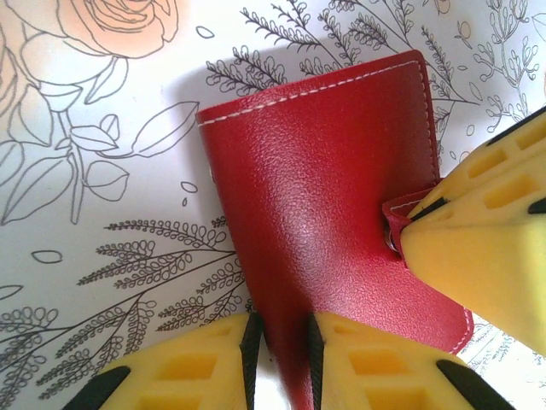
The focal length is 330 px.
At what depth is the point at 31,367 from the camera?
0.235 ft

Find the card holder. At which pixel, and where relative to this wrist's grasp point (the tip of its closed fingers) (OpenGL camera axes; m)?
[333,189], offset (0.014, 0.039, 0.004)

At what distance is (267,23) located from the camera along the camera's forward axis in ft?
0.311

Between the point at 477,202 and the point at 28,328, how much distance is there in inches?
4.09

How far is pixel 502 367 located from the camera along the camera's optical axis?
166mm

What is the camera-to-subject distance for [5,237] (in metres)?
0.068

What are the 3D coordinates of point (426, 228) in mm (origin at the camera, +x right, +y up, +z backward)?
(38, -6, -83)

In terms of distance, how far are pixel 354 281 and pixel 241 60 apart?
0.070m

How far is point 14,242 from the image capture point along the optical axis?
6.9cm

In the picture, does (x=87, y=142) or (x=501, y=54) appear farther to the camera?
(x=501, y=54)

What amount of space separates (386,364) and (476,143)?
0.388 ft

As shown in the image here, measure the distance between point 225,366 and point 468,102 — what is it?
143mm

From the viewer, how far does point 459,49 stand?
0.451 ft

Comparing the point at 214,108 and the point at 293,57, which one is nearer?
the point at 214,108

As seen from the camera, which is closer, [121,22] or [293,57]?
[121,22]

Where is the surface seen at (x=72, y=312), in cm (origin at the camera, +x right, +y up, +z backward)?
(-4.6, -2.4, -7.5)

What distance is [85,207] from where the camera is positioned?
0.075 metres

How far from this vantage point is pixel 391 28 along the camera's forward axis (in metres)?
0.118
